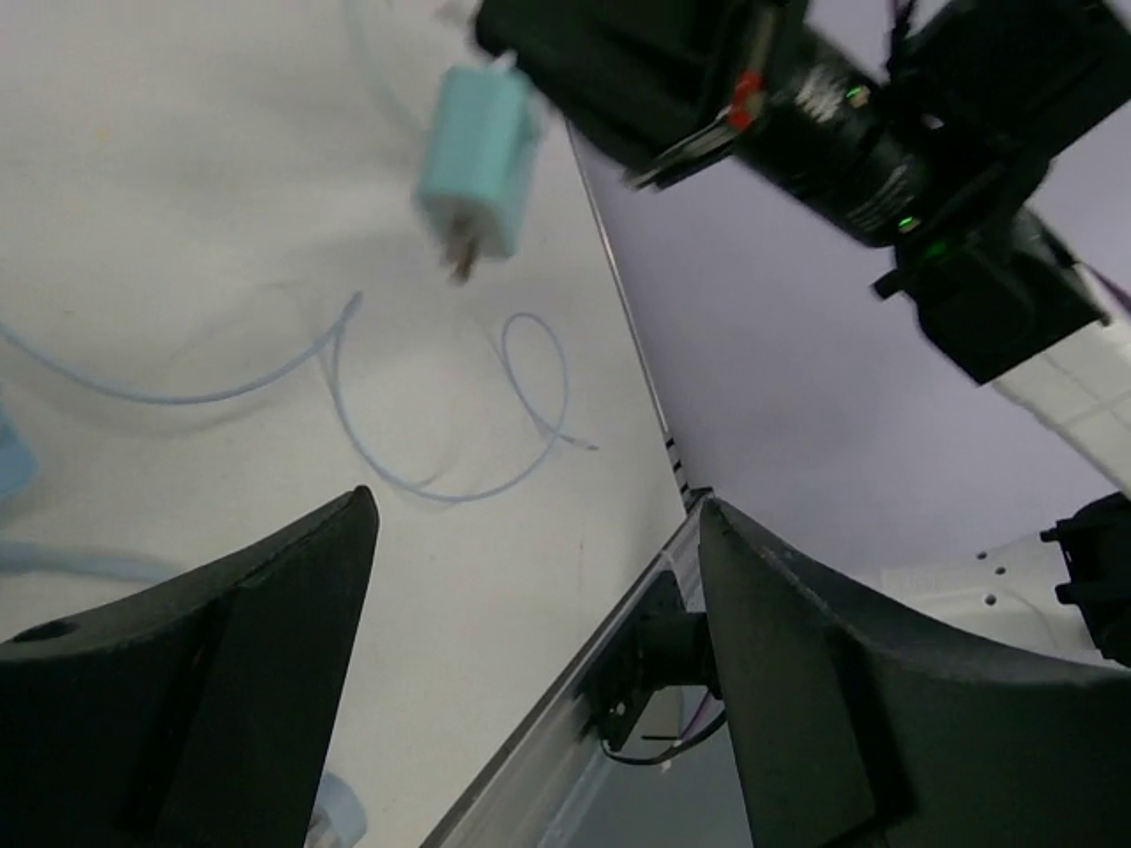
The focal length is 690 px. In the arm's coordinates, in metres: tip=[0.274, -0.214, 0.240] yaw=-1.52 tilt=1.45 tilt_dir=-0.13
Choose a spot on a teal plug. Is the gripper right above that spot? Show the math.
Teal plug: at (472, 189)
Spot straight below the gripper: (59, 618)
Error right in the image ≈ -0.008 m (as if seen from straight overhead; perspective puts the point's pixel right of the landing spot)
Error up in the image ≈ 0.099 m
Image right, in the arm's axes = (cos(yaw), sin(yaw)) = (cos(-1.52), sin(-1.52)) = (0.051, -0.999)
Image up, in the arm's axes = (-sin(yaw), cos(yaw)) = (0.999, 0.051)
Move = error right · image right + error up · image up = -0.008 · (0.051, -0.999) + 0.099 · (0.999, 0.051) = (0.098, 0.013) m
Target = tip + move = (0.274, -0.214) + (0.098, 0.013) = (0.372, -0.201) m
Length of the move = √(0.098² + 0.013²) = 0.099 m
Lined up (within 0.02 m)? 0.099 ≥ 0.02, so no
